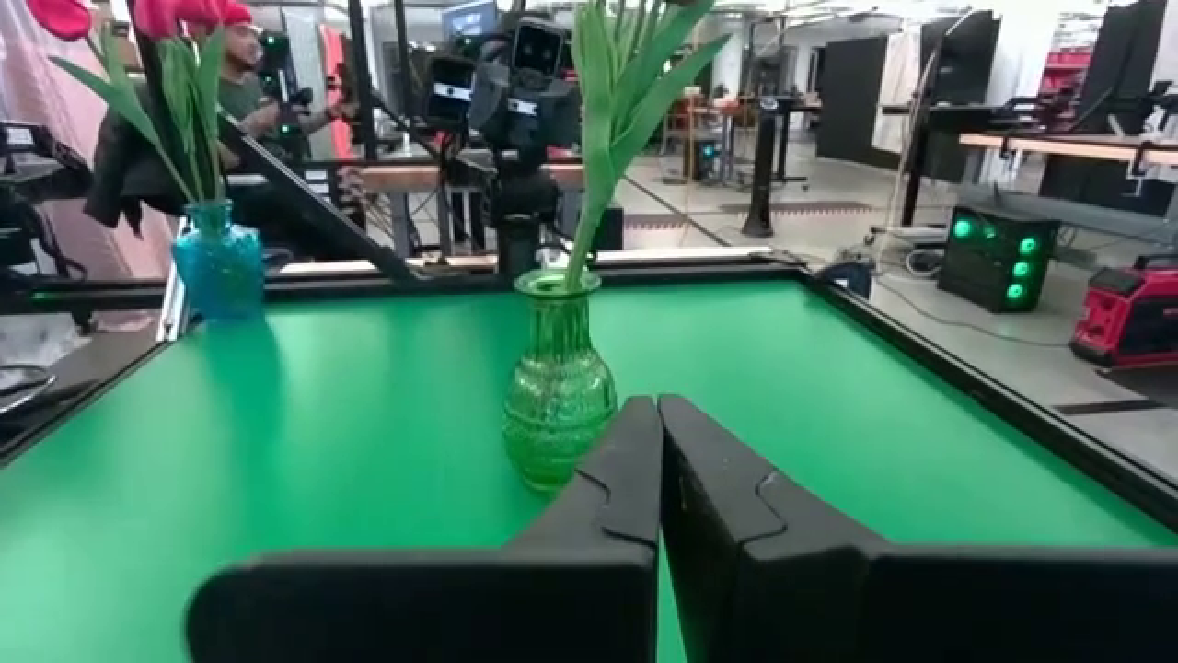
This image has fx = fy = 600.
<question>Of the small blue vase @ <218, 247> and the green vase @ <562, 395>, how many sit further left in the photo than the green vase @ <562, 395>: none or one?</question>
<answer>one</answer>
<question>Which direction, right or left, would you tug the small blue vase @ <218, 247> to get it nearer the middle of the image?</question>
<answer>right</answer>
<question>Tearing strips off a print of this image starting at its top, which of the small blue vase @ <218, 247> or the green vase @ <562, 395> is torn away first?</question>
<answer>the small blue vase</answer>
